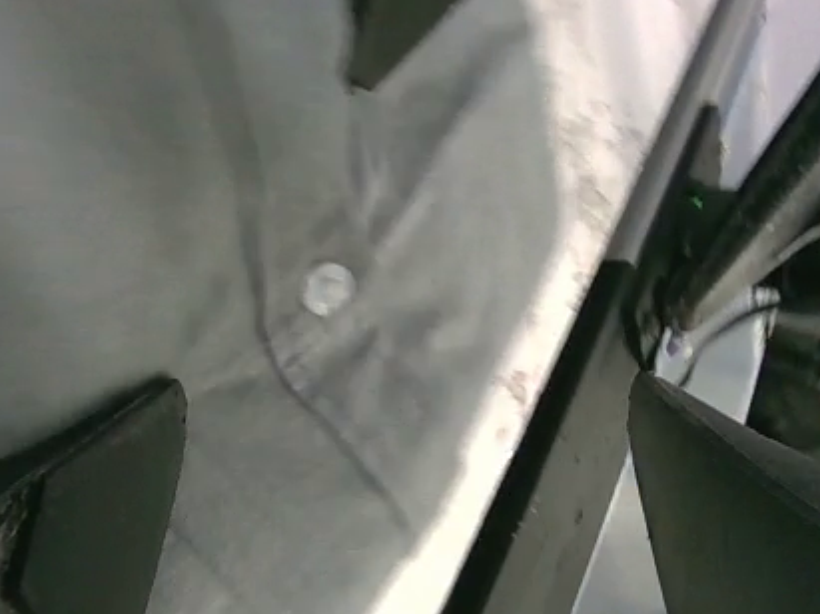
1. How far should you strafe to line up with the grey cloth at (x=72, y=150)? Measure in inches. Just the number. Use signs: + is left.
+2.2
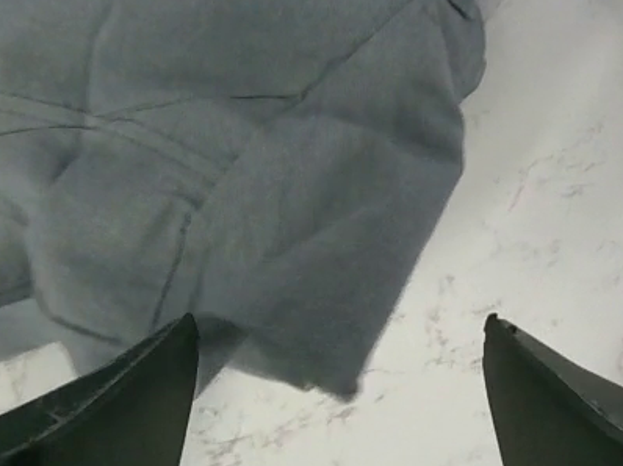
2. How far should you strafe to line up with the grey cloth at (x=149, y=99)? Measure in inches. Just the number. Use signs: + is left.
+2.3
